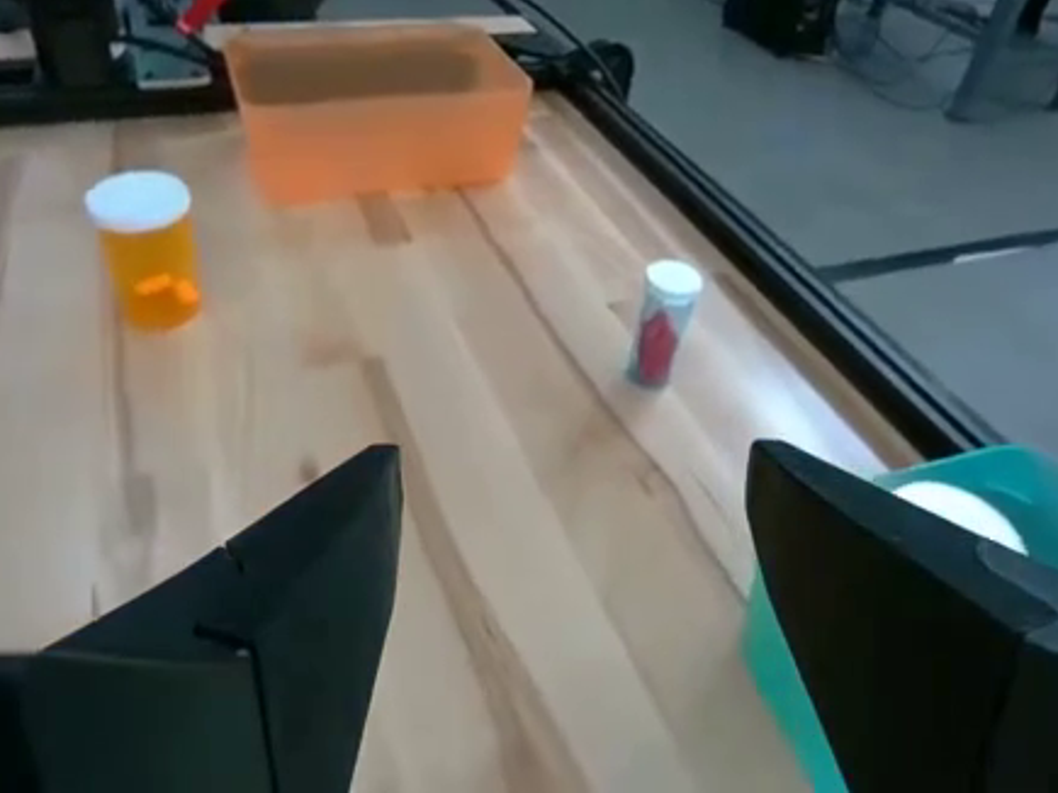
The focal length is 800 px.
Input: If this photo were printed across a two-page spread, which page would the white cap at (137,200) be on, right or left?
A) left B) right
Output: A
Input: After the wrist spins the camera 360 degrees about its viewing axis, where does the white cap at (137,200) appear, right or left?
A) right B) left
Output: B
